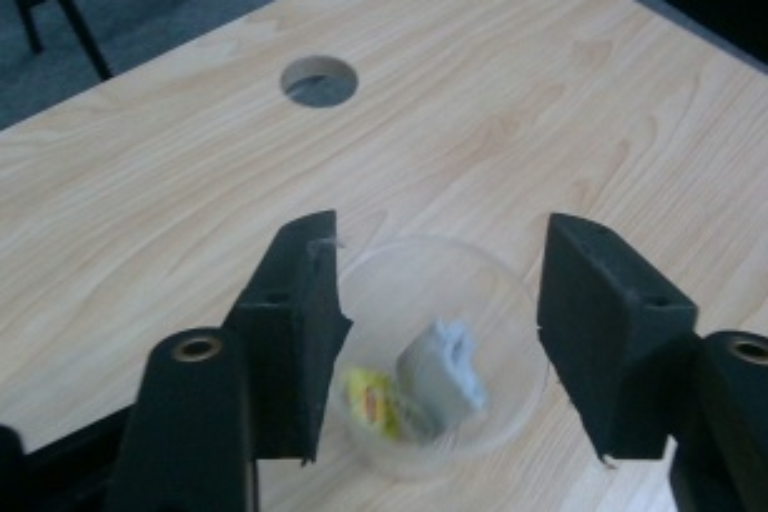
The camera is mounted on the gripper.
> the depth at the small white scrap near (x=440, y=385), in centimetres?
20.4 cm.
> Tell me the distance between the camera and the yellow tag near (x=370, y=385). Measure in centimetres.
23.5 cm.
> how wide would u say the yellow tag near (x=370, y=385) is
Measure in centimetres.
1.8 cm.
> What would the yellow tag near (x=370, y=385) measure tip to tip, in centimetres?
2.5 cm.
